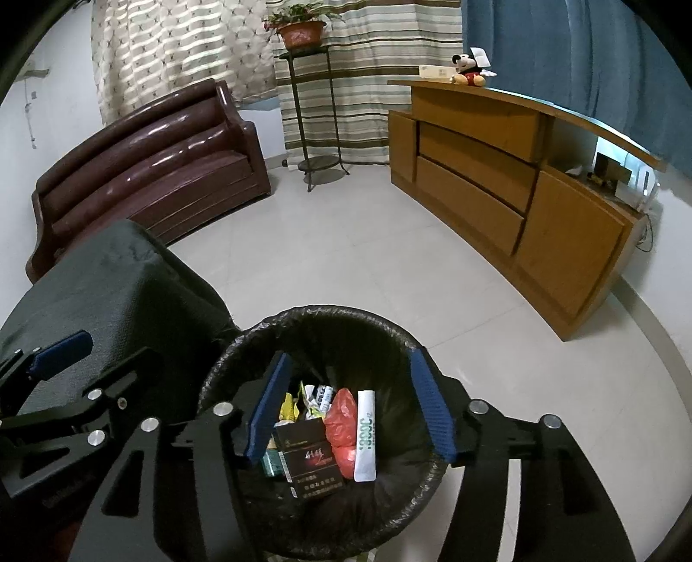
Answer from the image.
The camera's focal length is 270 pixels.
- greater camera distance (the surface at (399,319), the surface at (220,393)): the surface at (399,319)
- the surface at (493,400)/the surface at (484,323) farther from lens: the surface at (484,323)
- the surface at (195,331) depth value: 25.3 centimeters
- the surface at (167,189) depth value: 124.0 centimeters
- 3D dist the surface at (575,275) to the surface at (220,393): 87.3 centimeters
